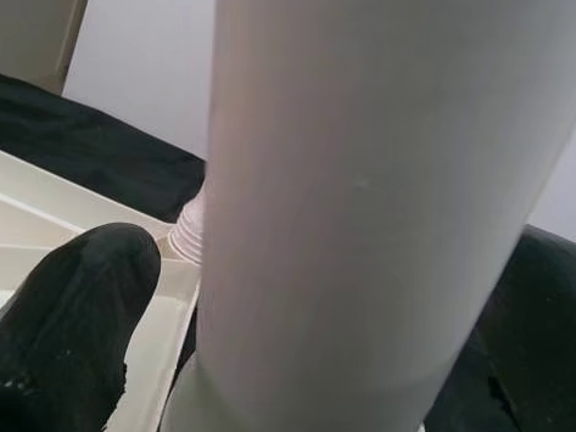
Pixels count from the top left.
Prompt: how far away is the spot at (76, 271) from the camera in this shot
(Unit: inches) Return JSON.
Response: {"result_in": 2.8}

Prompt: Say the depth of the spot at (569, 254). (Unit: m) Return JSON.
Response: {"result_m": 0.077}

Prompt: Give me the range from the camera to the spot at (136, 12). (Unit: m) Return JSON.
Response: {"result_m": 0.471}

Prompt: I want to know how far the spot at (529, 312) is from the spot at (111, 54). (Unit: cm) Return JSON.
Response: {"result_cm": 49.8}

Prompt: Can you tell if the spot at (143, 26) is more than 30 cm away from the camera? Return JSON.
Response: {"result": true}

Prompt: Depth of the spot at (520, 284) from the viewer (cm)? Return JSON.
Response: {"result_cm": 7.8}

